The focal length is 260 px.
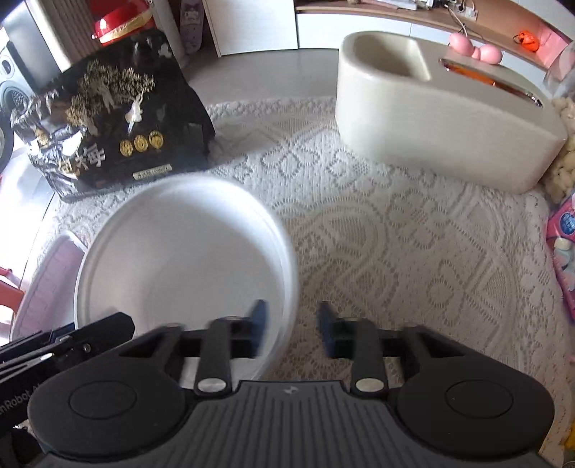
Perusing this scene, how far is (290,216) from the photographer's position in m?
0.233

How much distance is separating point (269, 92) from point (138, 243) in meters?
1.075

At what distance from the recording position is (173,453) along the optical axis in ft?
0.109

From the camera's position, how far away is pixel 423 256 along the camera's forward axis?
20.5 centimetres

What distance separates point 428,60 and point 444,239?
0.538 ft

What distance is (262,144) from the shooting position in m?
0.276

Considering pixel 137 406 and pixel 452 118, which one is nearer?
pixel 137 406

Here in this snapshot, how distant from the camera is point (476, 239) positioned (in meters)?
0.205

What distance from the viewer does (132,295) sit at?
14.3cm

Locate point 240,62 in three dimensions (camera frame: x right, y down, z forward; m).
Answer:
(-0.259, -0.944, 1.161)

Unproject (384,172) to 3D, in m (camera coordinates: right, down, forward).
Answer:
(0.093, -0.069, 0.246)

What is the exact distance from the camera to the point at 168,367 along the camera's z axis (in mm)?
63

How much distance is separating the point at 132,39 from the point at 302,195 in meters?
0.210

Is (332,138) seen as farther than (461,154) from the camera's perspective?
Yes

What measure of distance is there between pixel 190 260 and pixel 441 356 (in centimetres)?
14.0

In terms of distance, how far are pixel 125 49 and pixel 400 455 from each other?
276 millimetres

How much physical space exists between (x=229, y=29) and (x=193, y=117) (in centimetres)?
131.8

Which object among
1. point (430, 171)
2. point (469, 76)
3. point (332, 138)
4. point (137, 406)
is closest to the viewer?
point (137, 406)

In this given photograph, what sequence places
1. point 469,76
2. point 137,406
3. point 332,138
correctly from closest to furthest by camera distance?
point 137,406, point 469,76, point 332,138

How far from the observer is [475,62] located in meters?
0.175

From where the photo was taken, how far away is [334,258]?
21.3 cm

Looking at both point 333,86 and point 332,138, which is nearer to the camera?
point 332,138

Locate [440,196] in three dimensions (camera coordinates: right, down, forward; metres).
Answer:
(0.146, -0.045, 0.229)
